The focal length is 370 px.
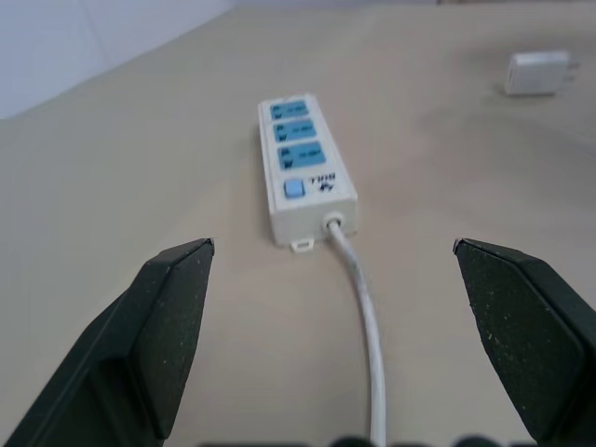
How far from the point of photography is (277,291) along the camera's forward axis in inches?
8.76

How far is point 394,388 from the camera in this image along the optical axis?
0.170 metres

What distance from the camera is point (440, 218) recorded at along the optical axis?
10.04 inches

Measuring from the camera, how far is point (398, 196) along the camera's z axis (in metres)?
0.279

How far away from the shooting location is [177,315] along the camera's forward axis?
0.075m

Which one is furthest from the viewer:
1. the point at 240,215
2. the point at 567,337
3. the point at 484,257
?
the point at 240,215

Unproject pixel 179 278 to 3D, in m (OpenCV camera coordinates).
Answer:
(-0.025, 0.011, 0.077)

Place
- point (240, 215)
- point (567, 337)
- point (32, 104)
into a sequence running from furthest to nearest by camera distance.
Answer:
point (32, 104) > point (240, 215) > point (567, 337)

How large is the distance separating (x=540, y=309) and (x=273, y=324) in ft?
0.507

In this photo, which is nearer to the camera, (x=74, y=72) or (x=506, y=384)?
(x=506, y=384)

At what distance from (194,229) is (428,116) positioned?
0.825ft

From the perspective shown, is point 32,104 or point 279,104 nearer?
point 279,104

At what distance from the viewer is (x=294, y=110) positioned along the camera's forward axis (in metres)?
0.318

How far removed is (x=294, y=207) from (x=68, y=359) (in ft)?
0.567

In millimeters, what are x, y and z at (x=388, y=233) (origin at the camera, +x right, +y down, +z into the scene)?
(62, 6, 252)

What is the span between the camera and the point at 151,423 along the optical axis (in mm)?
67

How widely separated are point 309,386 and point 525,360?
119 mm

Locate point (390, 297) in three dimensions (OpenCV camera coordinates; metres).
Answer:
(0.053, 0.042, 0.210)

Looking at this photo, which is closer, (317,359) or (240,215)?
(317,359)

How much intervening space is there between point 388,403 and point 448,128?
10.51 inches

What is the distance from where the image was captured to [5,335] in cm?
22.1

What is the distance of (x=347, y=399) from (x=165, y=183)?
24.5cm

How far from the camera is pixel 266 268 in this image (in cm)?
23.8
